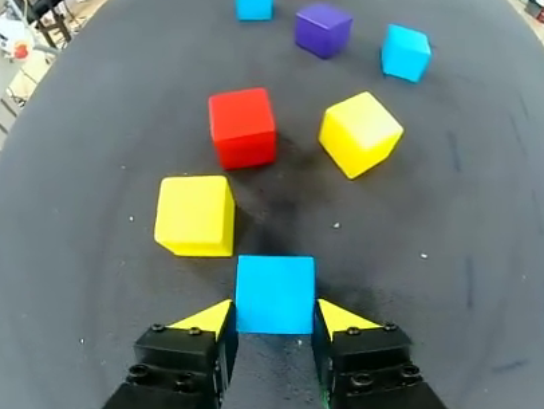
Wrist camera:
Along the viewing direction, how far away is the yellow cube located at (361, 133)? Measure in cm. Estimated at 13.1 cm.
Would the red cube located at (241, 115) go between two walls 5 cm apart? yes
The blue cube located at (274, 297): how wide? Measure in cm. I'd estimate 2.9 cm.
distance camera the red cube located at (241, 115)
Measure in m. I'd estimate 0.133 m.
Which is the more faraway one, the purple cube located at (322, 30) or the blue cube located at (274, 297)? Farther: the purple cube
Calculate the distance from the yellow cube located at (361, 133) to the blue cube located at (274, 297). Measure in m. It comes to 0.085 m.
